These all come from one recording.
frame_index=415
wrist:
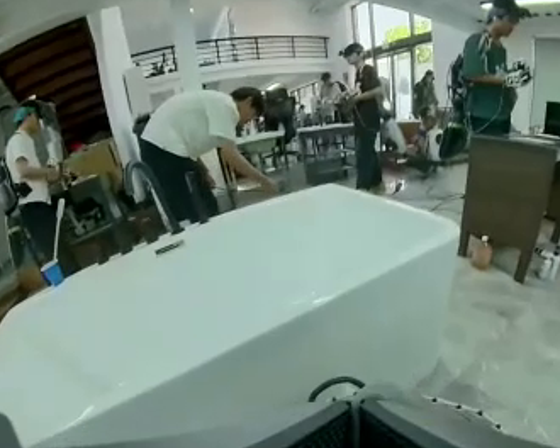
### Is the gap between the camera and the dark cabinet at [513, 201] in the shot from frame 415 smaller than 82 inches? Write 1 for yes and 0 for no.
1

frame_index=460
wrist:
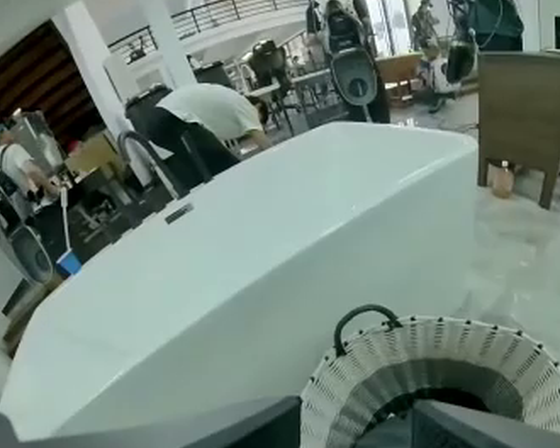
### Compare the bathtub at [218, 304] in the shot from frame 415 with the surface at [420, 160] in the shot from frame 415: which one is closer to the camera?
bathtub at [218, 304] in the shot from frame 415

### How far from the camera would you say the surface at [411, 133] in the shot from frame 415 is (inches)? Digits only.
143.4

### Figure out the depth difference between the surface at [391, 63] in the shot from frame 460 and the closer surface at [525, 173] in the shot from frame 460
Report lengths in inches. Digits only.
82.7

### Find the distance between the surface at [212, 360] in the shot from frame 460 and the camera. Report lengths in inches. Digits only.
15.4

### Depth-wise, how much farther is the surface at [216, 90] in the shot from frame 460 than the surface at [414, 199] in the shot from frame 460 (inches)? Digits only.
41.5

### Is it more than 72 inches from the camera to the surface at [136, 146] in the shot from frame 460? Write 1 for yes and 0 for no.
1

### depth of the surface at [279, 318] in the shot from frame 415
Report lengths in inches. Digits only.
15.8

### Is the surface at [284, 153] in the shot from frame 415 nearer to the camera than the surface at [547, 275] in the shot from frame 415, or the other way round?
surface at [547, 275] in the shot from frame 415

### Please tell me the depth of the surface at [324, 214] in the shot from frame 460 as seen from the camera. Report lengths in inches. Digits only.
41.6

